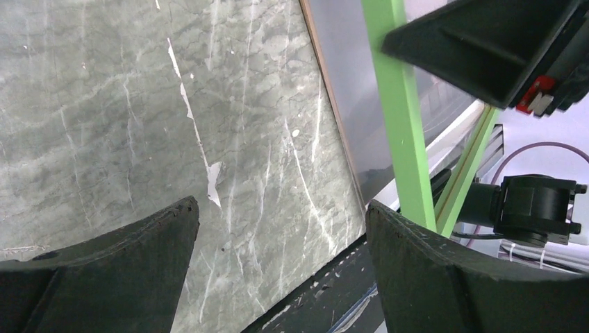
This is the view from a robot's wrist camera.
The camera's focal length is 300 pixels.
Say whether the surface at <480, 29> sits closer to the lens than the green rail near <403, 118> does. -> Yep
Can you tell how far the surface at <203, 200> is from the camera? Round it. -> 8 inches from the camera.
What depth would a depth sensor at the camera report for the surface at <434, 223>? Round it. -> About 10 inches.
